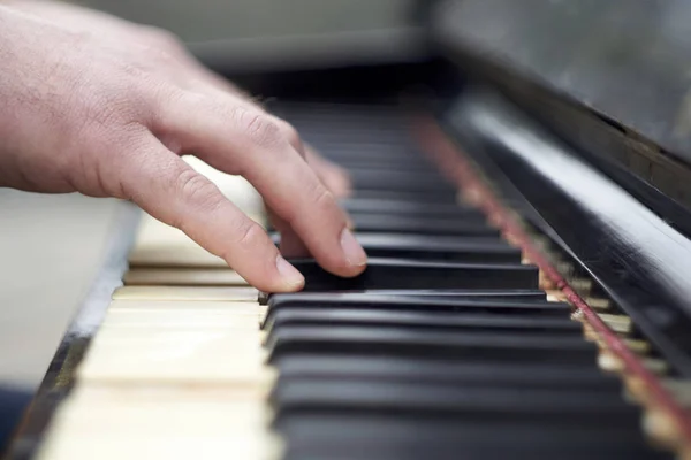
**Find the depth of the yellowed white key at x=174, y=358. (Unit: m) Tell me briefly.**
0.351 meters or so.

**What depth would a depth sensor at the camera report for pixel x=420, y=349? (Unit: m) Answer in a sentence.**
The camera is 0.348 meters from pixel x=420, y=349.

**Is the piano key at x=454, y=403 at less than 0.68 meters from the camera?**
yep

**What is the distance between the camera and pixel x=206, y=108? (Unit: m) Answer in a sentence.**
I'd estimate 0.416 meters.

**Give me the difference in range between pixel x=105, y=94 and pixel x=311, y=368, the first being farther. (Unit: m) Answer in a sentence.**
Pixel x=105, y=94 sits 0.076 meters further back.

